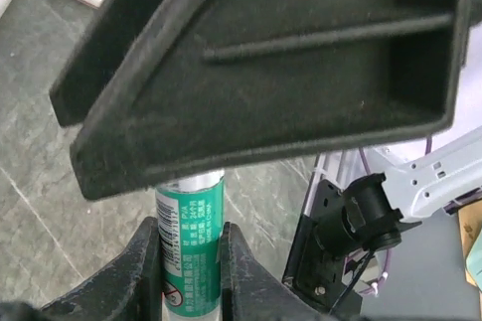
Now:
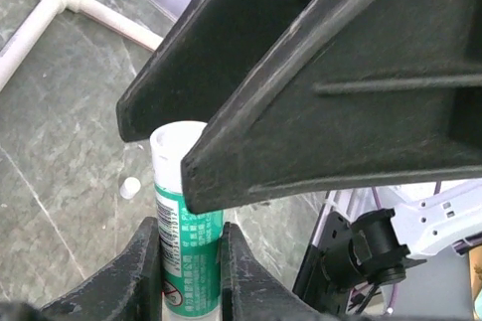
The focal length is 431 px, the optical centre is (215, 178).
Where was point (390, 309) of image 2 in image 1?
[385, 274]
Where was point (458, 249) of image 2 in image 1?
[448, 210]
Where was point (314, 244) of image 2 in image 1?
[306, 215]
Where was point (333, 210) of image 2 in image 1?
[323, 178]
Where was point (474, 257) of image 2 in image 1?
[463, 217]
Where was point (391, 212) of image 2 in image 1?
[381, 176]
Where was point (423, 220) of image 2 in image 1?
[415, 182]
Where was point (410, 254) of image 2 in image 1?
[404, 218]
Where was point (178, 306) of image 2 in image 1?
moved
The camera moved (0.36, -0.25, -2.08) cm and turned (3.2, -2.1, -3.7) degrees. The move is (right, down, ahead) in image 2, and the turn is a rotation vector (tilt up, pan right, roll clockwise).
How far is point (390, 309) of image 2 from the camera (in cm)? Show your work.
Match in image 1: (385, 274)
Lens distortion: small
Corrected for the turn = (385, 274) rotated by (-3.2, 2.1, 3.7) degrees = (399, 313)
Parallax in x = 399 - 390 = 9 px, too small to triangulate
Depth by eye: about 65.4 cm
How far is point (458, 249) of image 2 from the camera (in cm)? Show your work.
Match in image 1: (448, 210)
Lens distortion: small
Corrected for the turn = (448, 210) rotated by (-3.2, 2.1, 3.7) degrees = (467, 251)
Parallax in x = 467 - 458 = 9 px, too small to triangulate
Depth by eye: about 82.1 cm
